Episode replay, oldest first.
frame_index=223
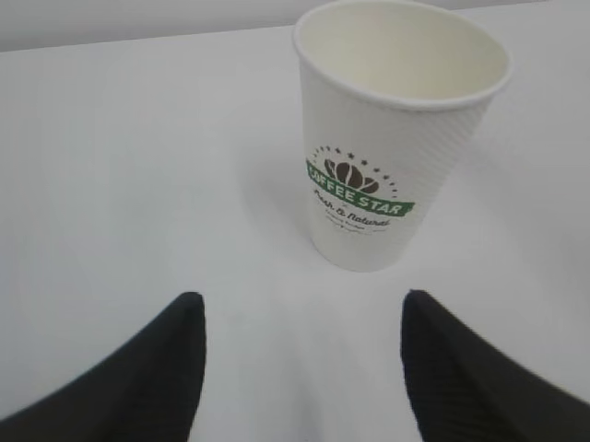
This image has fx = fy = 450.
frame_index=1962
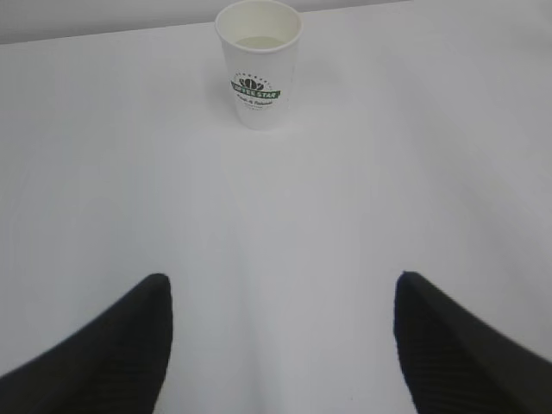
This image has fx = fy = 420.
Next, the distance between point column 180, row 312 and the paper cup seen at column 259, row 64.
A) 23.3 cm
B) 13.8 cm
A
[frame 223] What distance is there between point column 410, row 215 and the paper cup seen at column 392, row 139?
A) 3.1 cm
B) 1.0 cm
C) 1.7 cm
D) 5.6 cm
D
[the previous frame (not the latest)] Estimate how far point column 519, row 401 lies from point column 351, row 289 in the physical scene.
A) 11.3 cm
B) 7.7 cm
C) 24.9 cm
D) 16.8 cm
D
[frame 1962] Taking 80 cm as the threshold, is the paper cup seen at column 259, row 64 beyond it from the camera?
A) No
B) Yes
A
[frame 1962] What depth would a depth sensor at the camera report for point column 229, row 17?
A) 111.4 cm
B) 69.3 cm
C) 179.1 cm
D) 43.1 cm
D
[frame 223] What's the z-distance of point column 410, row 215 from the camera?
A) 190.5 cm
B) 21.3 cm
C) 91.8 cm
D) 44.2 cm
B
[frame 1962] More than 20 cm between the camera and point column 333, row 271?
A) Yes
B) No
A
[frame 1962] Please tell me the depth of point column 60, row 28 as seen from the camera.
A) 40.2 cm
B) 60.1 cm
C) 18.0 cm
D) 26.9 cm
B
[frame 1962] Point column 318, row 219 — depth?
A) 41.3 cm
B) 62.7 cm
A
